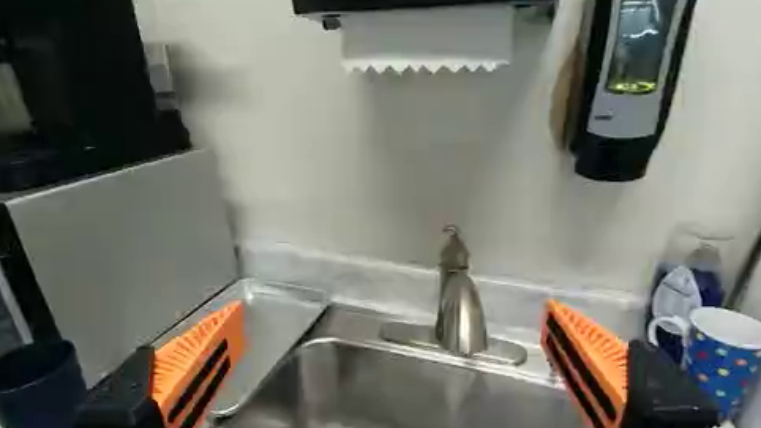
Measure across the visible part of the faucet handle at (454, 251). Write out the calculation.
True size ≈ 7.2 cm
Opposite edges: (453, 271), (457, 227)
Size in pixels = √((457 − 453)² + (271 − 227)²) = 44 px
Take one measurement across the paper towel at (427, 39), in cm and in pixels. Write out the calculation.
True size ≈ 19.5 cm
Opposite edges: (342, 43), (512, 36)
Size in pixels = √((512 − 342)² + (43 − 36)²) = 170 px
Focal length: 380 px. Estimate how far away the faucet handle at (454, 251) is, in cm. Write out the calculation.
Depth = focal length × true size / size in pixels = 380 × 7.2 / 44 = 62.2 cm
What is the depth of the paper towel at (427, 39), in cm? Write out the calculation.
Depth = focal length × true size / size in pixels = 380 × 19.5 / 170 = 43.6 cm
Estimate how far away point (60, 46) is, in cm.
50.3
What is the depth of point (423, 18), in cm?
41.2
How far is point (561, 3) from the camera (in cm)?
53.0
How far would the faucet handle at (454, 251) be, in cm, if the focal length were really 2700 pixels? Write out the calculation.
Depth = focal length × true size / size in pixels = 2700 × 7.2 / 44 = 441.8 cm
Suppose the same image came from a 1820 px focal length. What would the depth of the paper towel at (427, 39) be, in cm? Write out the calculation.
Depth = focal length × true size / size in pixels = 1820 × 19.5 / 170 = 208.8 cm
